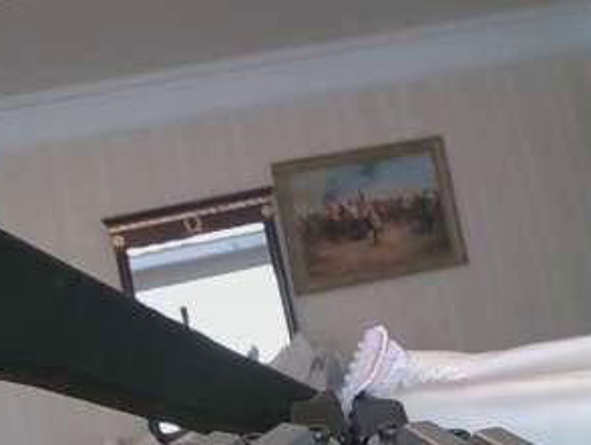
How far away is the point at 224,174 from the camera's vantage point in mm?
3524

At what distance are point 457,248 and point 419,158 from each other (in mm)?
448

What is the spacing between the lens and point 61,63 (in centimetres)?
314.8

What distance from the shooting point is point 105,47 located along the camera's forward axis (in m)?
3.090

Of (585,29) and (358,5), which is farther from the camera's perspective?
(585,29)

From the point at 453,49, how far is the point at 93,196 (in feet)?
5.891

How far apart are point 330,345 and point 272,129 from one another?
99.5 cm

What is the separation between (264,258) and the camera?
3446 millimetres

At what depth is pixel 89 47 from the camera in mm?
3055

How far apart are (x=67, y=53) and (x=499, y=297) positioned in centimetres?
212.3

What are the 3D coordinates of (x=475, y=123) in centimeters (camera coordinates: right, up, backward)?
(84.2, 45.8, -370.5)

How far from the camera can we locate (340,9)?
3.270 m

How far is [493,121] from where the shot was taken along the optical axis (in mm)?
3717

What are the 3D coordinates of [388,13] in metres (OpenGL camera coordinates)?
(0.407, 0.906, -3.448)

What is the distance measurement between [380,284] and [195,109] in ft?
3.729

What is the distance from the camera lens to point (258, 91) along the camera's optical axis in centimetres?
360.5

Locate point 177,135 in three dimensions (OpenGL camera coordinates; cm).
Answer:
(-52.0, 38.2, -352.6)

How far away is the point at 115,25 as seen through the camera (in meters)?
2.923

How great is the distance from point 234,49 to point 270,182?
1.960ft
